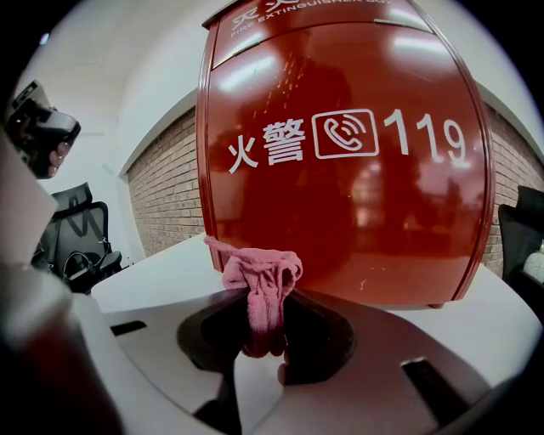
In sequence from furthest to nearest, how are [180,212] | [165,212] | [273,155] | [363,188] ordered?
1. [165,212]
2. [180,212]
3. [273,155]
4. [363,188]

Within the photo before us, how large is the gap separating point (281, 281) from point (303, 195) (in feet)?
0.222

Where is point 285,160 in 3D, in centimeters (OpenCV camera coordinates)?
(1.3, -5.2, 9.8)

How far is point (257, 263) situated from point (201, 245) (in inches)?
12.21

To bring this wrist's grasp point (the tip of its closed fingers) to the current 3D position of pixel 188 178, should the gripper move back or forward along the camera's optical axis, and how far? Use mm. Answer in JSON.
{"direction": "forward", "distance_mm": 622}

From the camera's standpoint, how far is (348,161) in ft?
0.259

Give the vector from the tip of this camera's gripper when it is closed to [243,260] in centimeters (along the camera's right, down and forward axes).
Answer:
(-1.3, -2.6, -1.3)

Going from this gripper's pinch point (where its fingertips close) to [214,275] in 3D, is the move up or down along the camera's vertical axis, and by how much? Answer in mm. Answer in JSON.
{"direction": "down", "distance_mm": 36}

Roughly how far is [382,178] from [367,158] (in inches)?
0.71

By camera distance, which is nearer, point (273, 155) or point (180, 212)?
point (273, 155)

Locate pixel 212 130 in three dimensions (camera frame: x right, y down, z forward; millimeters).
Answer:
(-66, -107, 121)

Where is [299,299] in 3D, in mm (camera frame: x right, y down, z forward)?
(20, 51, 79)

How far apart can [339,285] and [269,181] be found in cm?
11.4

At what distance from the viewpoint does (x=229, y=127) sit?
0.366 feet

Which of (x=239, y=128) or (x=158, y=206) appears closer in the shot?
(x=239, y=128)

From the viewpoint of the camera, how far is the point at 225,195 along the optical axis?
0.441 ft

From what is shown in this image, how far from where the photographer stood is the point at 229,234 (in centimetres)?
14.5

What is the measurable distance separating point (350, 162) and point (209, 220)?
16.0 centimetres

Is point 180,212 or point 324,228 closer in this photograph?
point 324,228

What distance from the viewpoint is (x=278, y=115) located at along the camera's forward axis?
9.0 cm

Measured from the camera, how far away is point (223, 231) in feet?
0.490

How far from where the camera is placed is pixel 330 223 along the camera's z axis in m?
0.096

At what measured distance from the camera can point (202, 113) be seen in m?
0.120

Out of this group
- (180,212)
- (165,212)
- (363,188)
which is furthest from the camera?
(165,212)

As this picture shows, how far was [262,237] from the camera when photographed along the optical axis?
0.415ft

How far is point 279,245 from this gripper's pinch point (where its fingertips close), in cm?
3.9

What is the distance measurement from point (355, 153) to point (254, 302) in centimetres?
12.8
